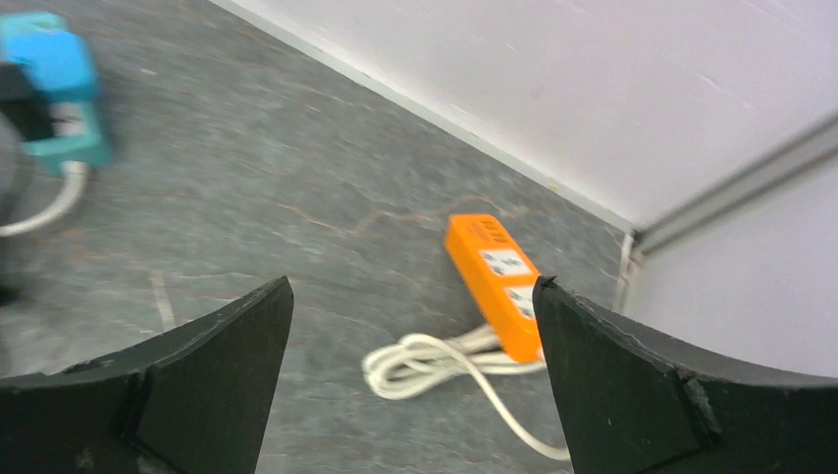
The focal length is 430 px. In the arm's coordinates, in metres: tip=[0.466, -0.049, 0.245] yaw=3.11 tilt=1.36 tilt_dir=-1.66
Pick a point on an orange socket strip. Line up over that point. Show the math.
Orange socket strip: pixel (498, 272)
Spot straight below the gripper: (339, 380)
Gap right in the image ≈ 0.115 m
Gap up in the image ≈ 0.080 m
Image right, in the arm's axes = (cos(yaw), sin(yaw)) = (cos(3.11), sin(3.11)) = (-1.000, 0.032)
Image up, in the arm's axes = (-sin(yaw), cos(yaw)) = (-0.032, -1.000)
Move = gap right × image right + gap up × image up = 0.115 × (-1.000, 0.032) + 0.080 × (-0.032, -1.000) = (-0.118, -0.076) m
Goal = tip + move = (0.466, -0.049) + (-0.118, -0.076) = (0.348, -0.125) m
Length of the move = √((-0.118)² + (-0.076)²) = 0.140 m
Lined up to begin with (within 0.02 m)? 0.140 ≥ 0.02, so no
